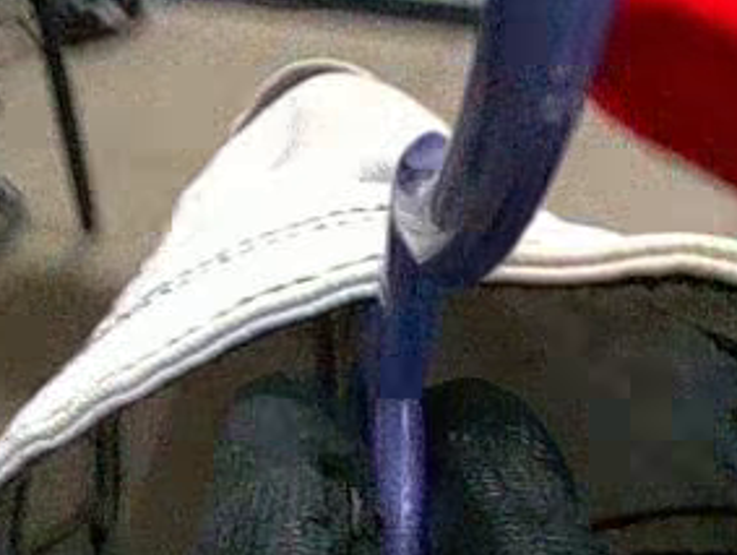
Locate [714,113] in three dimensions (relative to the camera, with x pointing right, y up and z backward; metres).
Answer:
(0.095, 0.045, -0.298)

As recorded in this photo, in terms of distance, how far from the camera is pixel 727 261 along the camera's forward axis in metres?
0.07

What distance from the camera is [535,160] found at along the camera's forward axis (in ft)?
0.18

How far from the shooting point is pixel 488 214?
0.06m

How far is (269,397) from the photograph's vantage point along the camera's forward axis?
84mm

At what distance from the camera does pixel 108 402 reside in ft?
0.26

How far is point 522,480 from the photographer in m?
0.07

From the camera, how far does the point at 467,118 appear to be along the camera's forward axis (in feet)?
0.19

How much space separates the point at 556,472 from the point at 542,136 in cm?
2.8

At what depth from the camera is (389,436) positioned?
3.01 inches

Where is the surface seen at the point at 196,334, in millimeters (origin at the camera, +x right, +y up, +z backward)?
(-14, -4, -82)

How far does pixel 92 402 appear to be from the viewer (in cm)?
8.1

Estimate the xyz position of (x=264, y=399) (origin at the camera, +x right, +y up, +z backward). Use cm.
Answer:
(-0.8, -1.0, -8.4)
